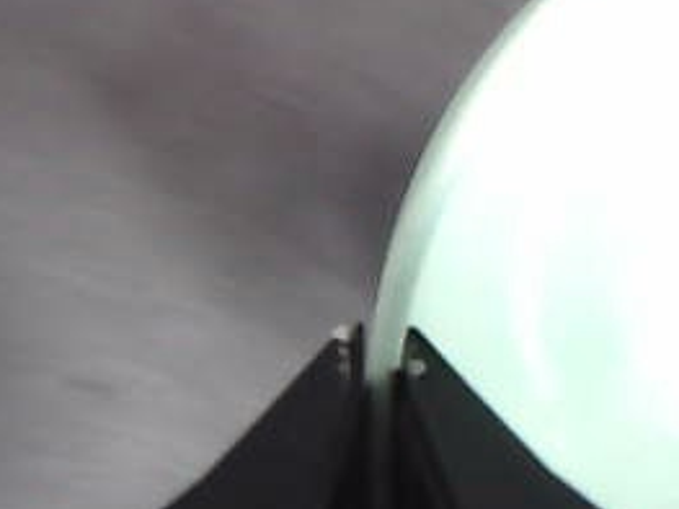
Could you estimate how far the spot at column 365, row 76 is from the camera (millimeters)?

322 mm.

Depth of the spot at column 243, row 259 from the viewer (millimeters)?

308 mm.

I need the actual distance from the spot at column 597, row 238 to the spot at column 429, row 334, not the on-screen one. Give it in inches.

1.3 in.

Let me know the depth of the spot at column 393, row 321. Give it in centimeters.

12.2 cm.

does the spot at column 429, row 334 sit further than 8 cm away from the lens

Yep.

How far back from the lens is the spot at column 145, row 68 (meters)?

0.308 m.

